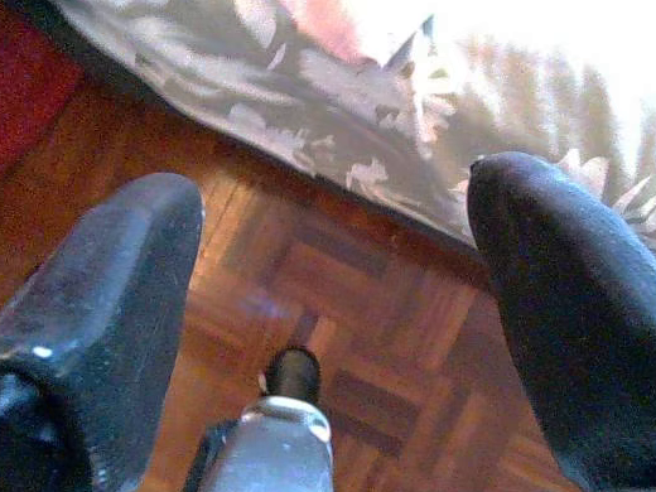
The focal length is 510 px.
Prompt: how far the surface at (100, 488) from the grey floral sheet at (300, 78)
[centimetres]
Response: 29.8

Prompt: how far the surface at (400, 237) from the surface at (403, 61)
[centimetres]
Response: 42.0

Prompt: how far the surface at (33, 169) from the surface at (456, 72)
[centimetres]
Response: 59.9

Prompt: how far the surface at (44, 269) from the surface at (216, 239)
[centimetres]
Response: 62.4

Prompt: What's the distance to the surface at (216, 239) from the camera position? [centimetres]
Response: 67.6

